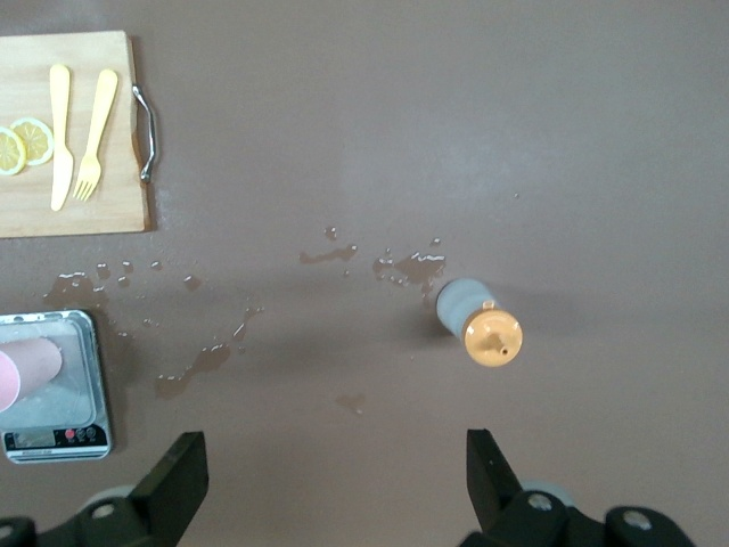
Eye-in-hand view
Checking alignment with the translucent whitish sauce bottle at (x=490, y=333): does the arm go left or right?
Right!
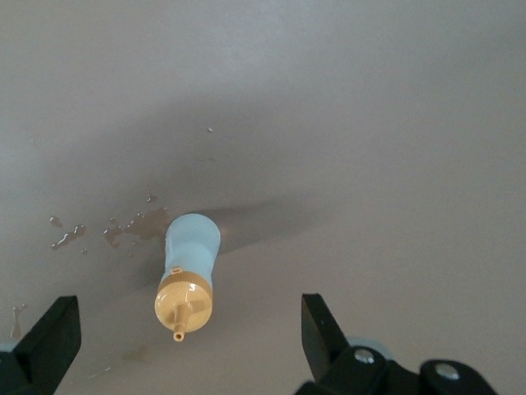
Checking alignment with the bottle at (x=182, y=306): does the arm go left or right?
Left!
